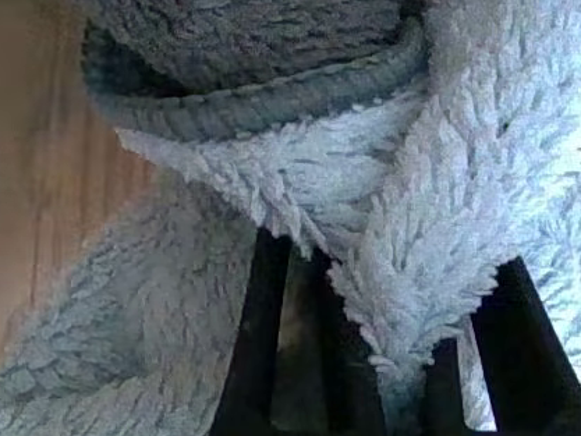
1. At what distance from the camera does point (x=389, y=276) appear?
Roughly 98 mm.
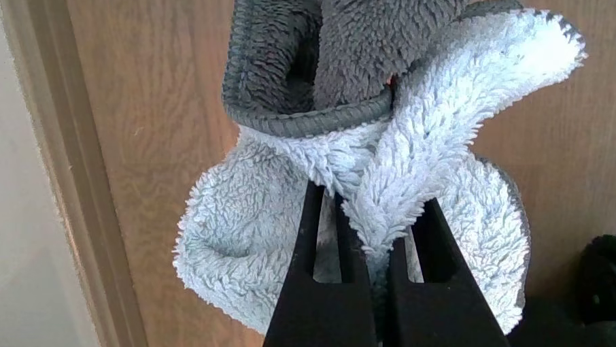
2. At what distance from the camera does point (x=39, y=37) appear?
Roughly 419 mm.
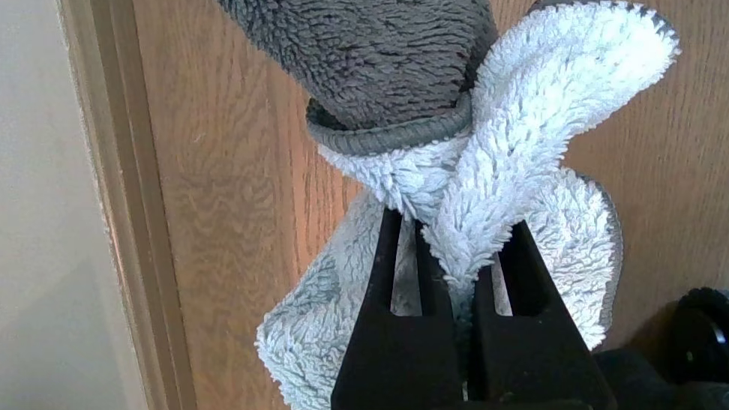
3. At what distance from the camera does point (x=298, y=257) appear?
Roughly 556 mm.
